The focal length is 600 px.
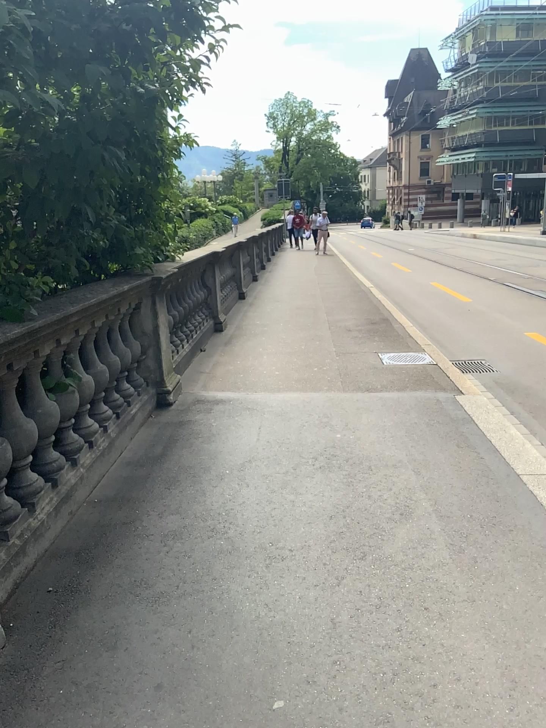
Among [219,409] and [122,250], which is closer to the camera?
[122,250]

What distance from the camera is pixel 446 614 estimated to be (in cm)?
229

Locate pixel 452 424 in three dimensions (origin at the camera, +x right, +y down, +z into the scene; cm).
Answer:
(127, 48, 427)

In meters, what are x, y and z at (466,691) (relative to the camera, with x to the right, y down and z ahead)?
(0.62, 1.07, 1.92)

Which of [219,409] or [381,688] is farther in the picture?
[219,409]

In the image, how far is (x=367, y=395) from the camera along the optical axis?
491 centimetres

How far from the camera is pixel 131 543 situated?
278cm

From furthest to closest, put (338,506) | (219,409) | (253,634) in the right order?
1. (219,409)
2. (338,506)
3. (253,634)

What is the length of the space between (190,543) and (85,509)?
64 centimetres

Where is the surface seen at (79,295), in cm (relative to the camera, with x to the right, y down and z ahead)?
(-103, -32, 322)

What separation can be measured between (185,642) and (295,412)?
252cm

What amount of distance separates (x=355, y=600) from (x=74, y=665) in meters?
1.05

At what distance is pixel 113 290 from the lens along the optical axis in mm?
3654

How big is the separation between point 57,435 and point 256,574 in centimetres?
121

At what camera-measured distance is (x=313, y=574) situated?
2.55m

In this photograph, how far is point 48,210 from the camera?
283 cm

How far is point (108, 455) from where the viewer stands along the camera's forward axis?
358 centimetres

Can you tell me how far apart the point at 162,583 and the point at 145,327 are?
2.34 m

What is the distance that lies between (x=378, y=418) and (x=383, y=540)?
1682 millimetres

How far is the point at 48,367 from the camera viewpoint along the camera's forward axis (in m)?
3.05

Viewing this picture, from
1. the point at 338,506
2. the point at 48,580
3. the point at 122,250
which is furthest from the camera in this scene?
the point at 122,250

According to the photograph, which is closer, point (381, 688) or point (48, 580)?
point (381, 688)

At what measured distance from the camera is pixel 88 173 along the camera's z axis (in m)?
2.85
